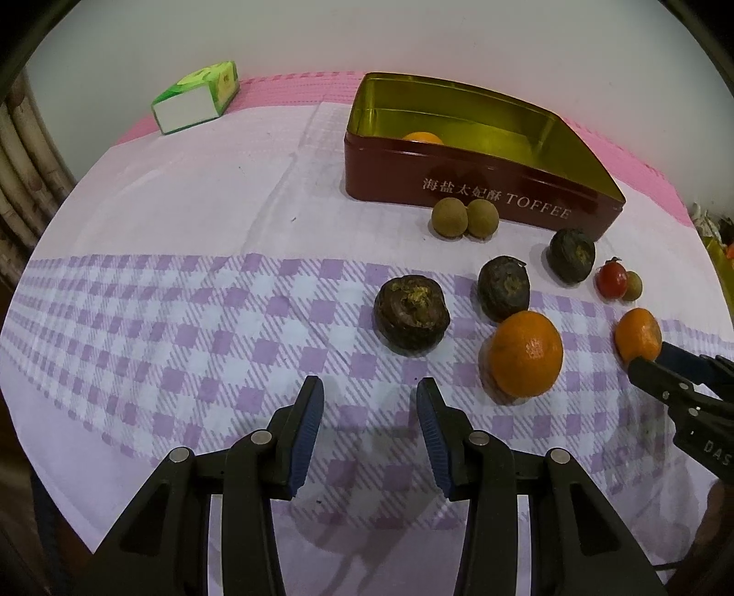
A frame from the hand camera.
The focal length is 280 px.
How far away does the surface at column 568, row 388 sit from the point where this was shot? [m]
~0.133 m

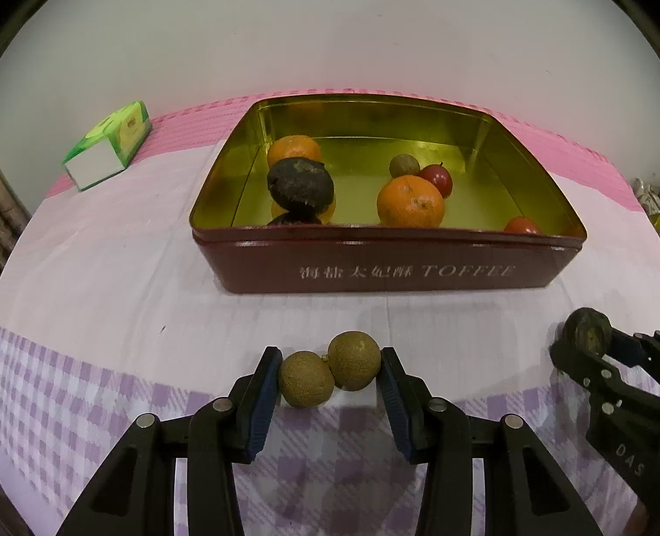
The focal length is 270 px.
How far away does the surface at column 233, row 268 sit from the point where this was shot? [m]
~0.128 m

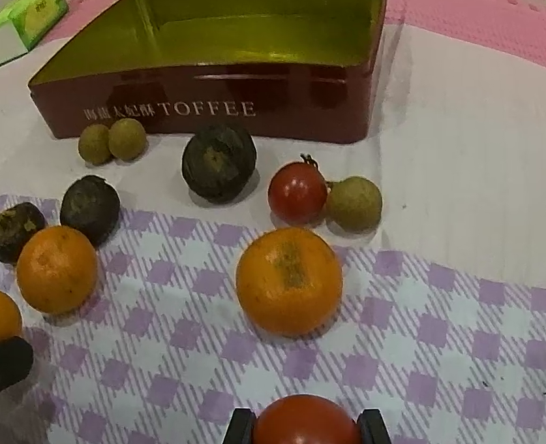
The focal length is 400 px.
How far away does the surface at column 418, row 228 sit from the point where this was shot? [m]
~0.185 m

